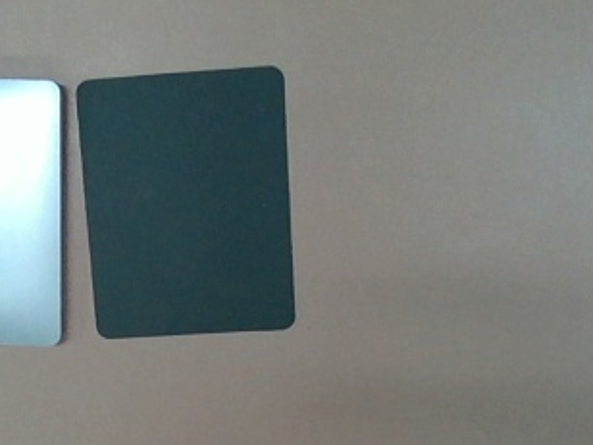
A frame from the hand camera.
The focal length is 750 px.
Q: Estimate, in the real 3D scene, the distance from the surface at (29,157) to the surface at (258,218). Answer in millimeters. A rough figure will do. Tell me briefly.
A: I'd say 188 mm.
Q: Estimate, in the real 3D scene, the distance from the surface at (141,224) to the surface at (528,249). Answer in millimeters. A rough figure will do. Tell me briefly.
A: I'd say 311 mm.
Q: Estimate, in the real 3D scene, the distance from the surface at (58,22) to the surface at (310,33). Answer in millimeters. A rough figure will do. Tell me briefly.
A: I'd say 197 mm.
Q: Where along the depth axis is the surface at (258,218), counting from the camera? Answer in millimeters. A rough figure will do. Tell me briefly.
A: Somewhere near 604 mm.
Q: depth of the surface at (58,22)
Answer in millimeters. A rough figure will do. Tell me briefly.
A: About 585 mm.
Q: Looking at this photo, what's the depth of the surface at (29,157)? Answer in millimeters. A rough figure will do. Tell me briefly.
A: I'd estimate 577 mm.
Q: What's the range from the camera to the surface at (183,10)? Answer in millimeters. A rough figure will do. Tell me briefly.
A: The surface at (183,10) sits about 592 mm away.
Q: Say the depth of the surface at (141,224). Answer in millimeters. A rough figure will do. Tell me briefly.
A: Maybe 597 mm.
